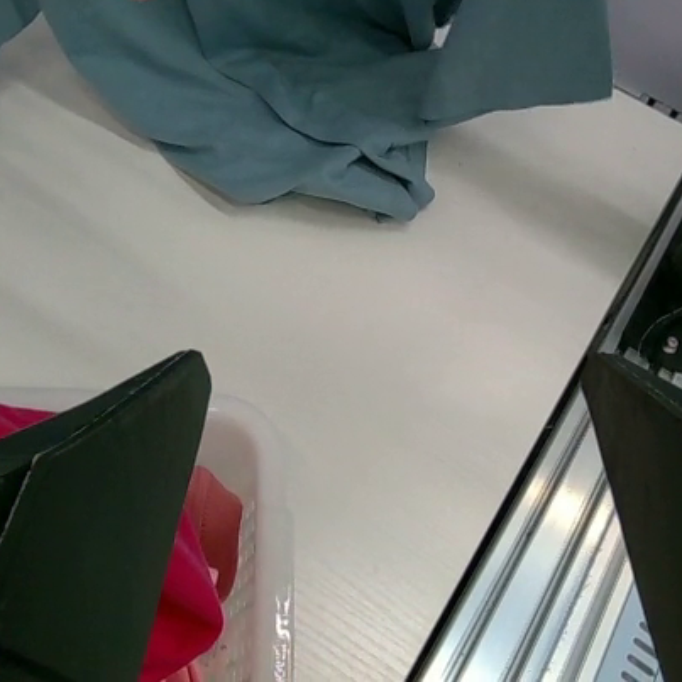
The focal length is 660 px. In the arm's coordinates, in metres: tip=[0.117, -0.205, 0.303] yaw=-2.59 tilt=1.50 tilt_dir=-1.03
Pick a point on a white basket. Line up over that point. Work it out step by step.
White basket: at (241, 452)
Spot straight below the gripper: (309, 611)
Gap right in the image ≈ -0.046 m
Gap up in the image ≈ 0.055 m
Image right, in the arm's axes = (cos(yaw), sin(yaw)) = (cos(-2.59), sin(-2.59)) = (-0.852, -0.524)
Image up, in the arm's axes = (-sin(yaw), cos(yaw)) = (0.524, -0.852)
Move = gap right * image right + gap up * image up = -0.046 * (-0.852, -0.524) + 0.055 * (0.524, -0.852) = (0.068, -0.023) m
Target = tip + move = (0.117, -0.205) + (0.068, -0.023) = (0.185, -0.228) m
Length of the move = sqrt(0.068^2 + (-0.023)^2) = 0.072 m
Lined up before the move (within 0.02 m)? 0.072 >= 0.02, so no
